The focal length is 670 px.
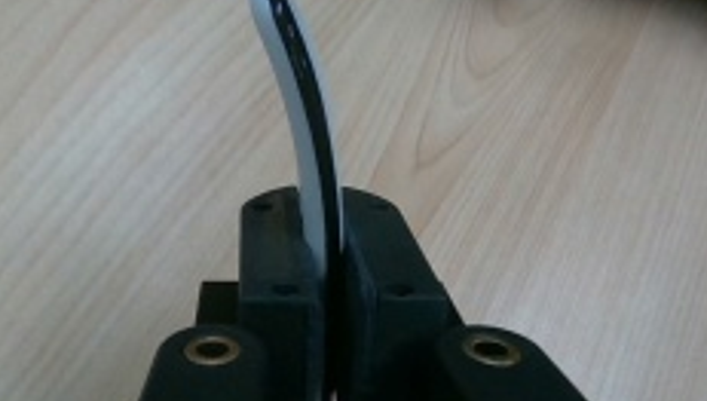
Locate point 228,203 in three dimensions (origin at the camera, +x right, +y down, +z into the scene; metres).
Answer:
(-0.039, 0.001, 0.201)

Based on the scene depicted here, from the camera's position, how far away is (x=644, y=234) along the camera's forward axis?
0.758 ft

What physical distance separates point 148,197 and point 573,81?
158 millimetres

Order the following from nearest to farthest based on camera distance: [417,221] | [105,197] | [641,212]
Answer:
[105,197] → [417,221] → [641,212]

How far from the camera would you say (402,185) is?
0.716 feet

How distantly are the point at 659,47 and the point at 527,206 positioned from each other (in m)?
0.097

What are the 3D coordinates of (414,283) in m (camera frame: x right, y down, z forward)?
(0.007, 0.010, 0.080)

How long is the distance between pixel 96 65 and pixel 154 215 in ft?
0.196

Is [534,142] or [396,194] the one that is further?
[534,142]

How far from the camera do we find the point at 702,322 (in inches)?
8.69

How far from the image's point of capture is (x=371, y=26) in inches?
9.78

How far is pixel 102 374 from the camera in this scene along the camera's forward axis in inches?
6.65

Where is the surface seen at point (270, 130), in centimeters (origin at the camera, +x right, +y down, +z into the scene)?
(-2.8, -2.3, 21.7)

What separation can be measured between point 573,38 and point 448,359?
0.728 ft

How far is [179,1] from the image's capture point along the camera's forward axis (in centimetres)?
23.4

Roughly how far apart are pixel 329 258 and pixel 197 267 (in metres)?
0.107

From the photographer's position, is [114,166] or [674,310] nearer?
[114,166]

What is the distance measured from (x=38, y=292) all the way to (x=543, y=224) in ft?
0.513

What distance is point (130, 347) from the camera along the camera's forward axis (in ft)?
0.571

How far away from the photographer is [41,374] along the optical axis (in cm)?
16.5

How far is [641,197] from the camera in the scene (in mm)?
238

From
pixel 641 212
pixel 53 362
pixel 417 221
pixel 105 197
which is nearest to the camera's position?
pixel 53 362

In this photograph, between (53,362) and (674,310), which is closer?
(53,362)
